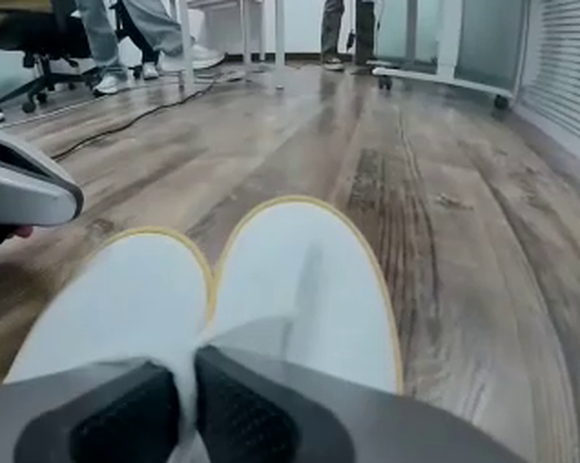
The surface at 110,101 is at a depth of 84.0 centimeters.
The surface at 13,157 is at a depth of 11.7 centimeters.
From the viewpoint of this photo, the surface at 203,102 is 71.7 centimeters away.
